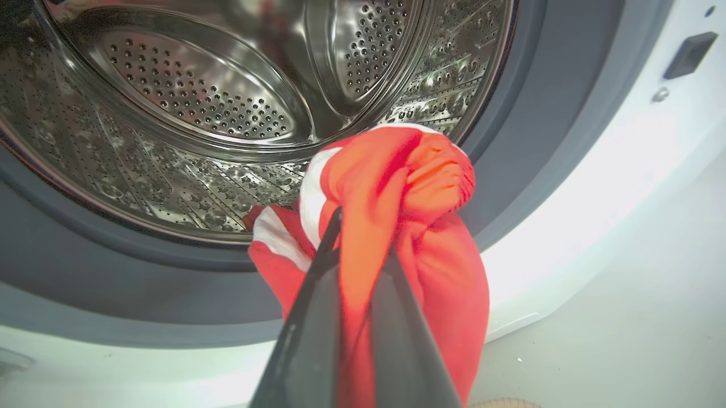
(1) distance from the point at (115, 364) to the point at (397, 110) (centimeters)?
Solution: I get 48.2 cm.
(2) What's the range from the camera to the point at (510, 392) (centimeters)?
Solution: Maybe 42.5 cm.
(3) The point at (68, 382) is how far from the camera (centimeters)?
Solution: Looks like 18.4 cm.
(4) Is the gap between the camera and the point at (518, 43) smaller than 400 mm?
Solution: Yes.
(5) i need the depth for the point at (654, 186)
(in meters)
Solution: Maybe 0.188 m.
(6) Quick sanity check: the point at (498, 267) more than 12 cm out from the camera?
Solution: Yes.
